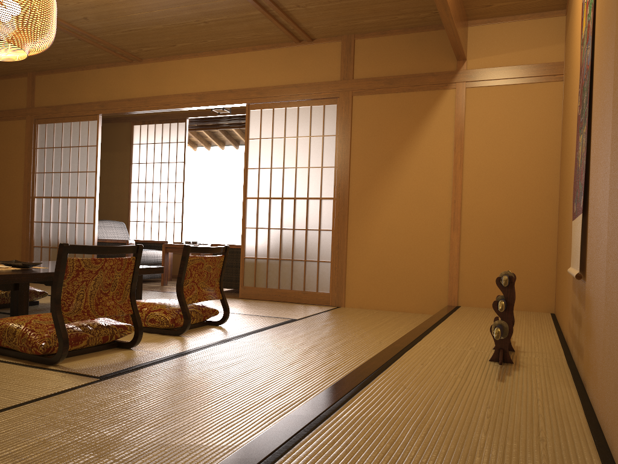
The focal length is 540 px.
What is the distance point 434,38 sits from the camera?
4631mm

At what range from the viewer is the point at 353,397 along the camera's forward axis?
68.4 inches

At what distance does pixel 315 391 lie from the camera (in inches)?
83.2

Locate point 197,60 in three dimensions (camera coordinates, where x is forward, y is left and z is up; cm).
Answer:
(555, 116, 189)

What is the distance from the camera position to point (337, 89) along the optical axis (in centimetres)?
494

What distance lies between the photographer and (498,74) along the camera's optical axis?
4.41m

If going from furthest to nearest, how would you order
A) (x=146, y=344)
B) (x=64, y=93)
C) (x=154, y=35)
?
(x=64, y=93), (x=154, y=35), (x=146, y=344)

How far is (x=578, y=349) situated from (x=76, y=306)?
2.23 metres

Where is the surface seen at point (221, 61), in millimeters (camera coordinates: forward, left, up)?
(5442, 887, 1837)

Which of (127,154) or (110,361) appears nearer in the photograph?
(110,361)

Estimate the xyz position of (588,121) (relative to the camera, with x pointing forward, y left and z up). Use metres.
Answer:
(2.24, -1.17, 0.50)

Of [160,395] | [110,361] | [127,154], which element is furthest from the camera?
[127,154]

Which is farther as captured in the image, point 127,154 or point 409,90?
point 127,154

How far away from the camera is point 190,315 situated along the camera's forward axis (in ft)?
10.4

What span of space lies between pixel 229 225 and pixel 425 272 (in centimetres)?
1024

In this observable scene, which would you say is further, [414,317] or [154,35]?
[154,35]

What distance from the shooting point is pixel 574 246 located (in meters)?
2.47

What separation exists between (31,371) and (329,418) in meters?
1.44

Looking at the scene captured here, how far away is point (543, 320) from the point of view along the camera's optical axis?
12.5 feet

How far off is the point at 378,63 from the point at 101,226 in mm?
4071

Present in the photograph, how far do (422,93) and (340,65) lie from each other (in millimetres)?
824

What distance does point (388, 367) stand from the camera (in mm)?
2172

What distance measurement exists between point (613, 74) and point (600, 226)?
0.47m
